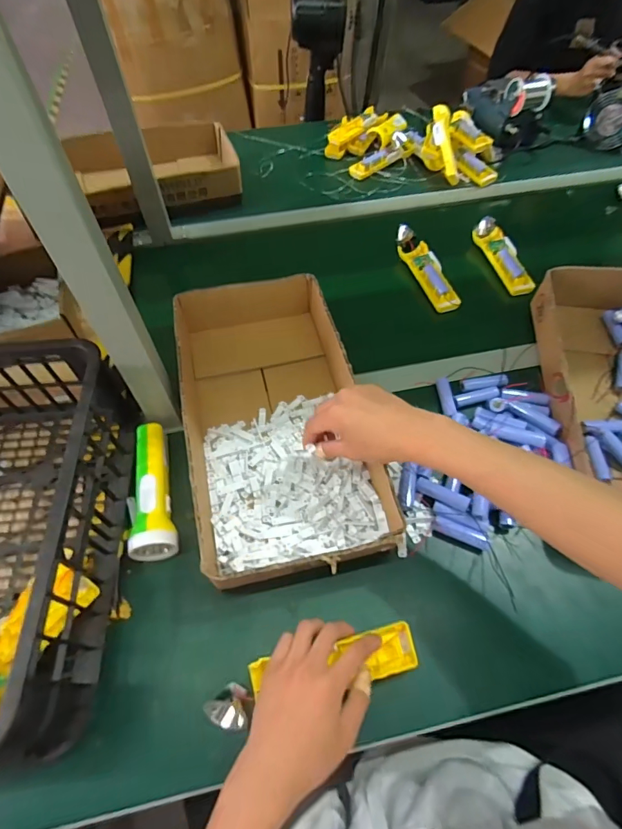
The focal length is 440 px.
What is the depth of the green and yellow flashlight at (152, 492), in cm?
53.8
